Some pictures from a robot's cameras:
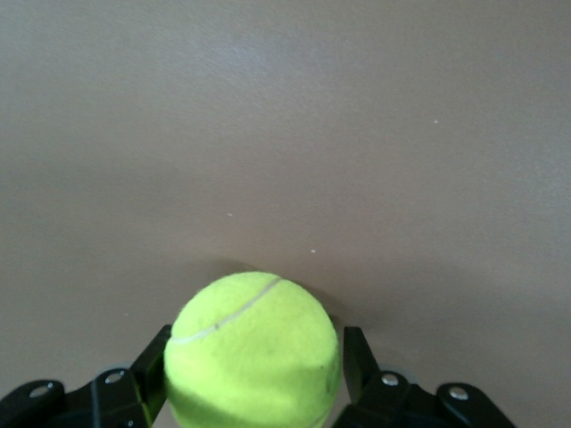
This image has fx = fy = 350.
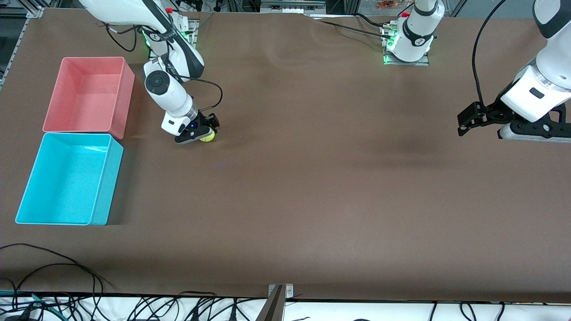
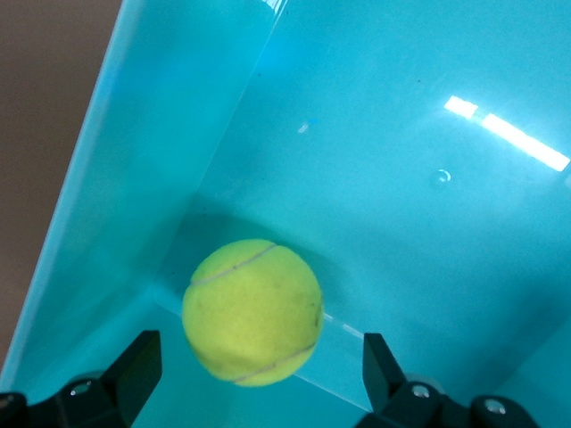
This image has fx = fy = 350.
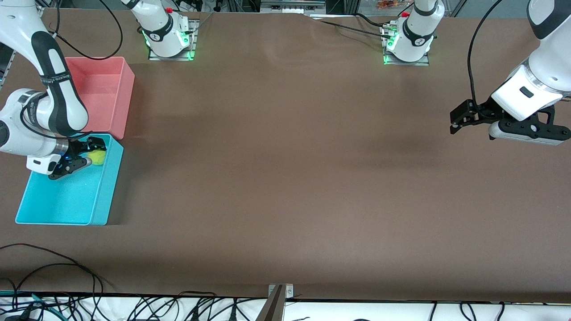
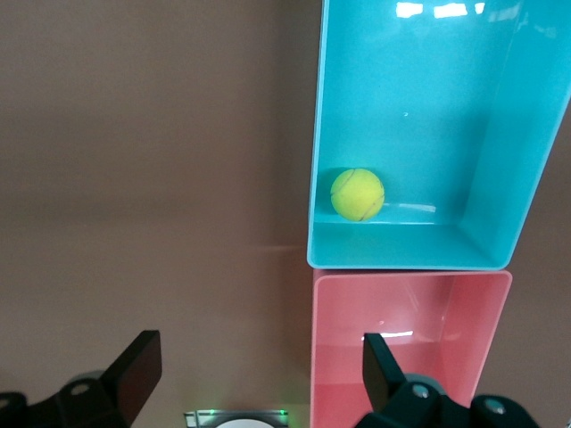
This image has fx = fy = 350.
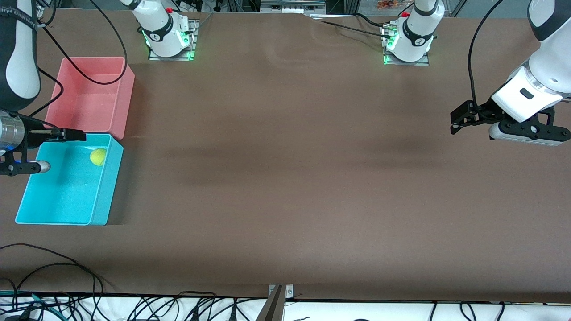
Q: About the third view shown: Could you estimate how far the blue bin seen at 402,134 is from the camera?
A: 16.8cm
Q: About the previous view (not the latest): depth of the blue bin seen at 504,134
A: 40.4cm
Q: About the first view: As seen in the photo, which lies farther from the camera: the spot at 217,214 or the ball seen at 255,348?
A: The spot at 217,214
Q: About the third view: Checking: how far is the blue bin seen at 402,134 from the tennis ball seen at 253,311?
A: 10.8cm
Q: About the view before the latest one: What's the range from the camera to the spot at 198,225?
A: 47.4cm
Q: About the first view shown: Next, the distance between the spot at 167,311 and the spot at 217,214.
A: 5.4cm
